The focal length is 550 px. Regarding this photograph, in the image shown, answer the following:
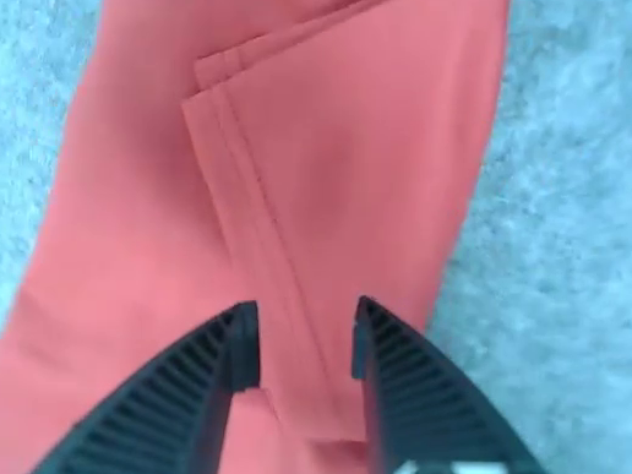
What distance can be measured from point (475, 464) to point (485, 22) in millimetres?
126

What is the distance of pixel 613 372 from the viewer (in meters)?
0.172

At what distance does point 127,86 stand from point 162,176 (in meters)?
0.033

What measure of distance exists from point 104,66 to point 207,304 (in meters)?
0.090

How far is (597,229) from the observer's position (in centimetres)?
16.8

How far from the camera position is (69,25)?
0.190m

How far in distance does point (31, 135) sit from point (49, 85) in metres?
0.020

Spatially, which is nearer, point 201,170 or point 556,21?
point 556,21

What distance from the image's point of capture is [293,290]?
180 millimetres

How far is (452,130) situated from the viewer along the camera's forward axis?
15.9cm

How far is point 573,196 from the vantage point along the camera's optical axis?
168mm

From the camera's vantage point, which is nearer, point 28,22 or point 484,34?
point 484,34

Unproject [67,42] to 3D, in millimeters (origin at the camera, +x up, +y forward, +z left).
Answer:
(69, 191, 88)

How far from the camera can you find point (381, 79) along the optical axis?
0.517 feet

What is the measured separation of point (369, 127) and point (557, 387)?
0.099 meters

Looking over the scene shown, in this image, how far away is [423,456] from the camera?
3.33 inches

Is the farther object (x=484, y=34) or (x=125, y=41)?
(x=125, y=41)

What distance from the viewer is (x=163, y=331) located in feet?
0.644

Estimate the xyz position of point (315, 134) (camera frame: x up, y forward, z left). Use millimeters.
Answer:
(30, 163, 0)

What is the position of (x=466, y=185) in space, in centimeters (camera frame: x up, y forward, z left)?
(1.5, 16.7, -4.5)

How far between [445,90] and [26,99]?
14.8 cm
